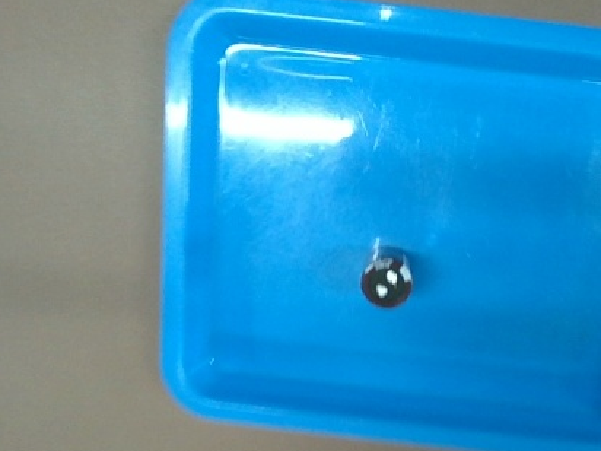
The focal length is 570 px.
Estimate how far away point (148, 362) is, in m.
0.40
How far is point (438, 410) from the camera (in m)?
0.39
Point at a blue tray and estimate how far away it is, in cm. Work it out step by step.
Pixel: (539, 170)
Edge pixels: (415, 442), (465, 13)
Span in the image = sqrt((465 - 415)**2 + (442 - 13)**2) = 432 px
True span ~ 26.2 cm
Depth = focal length * true span / span in the image = 570 * 26.2 / 432 = 34.6 cm
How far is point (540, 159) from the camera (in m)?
0.36
